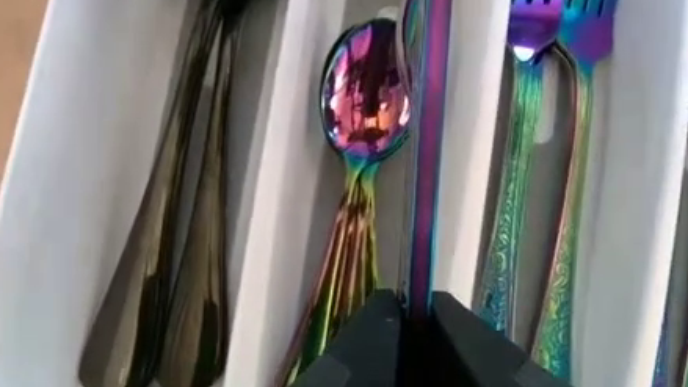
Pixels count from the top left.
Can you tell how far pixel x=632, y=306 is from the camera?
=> ~15.7 centimetres.
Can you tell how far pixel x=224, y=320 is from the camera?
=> ~16.2 centimetres.
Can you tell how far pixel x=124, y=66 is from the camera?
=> ~16.3 centimetres.
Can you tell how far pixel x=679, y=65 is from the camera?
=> ~16.4 centimetres.
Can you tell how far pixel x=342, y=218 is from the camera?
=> ~17.0 centimetres.
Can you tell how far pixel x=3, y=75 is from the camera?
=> ~18.4 centimetres.
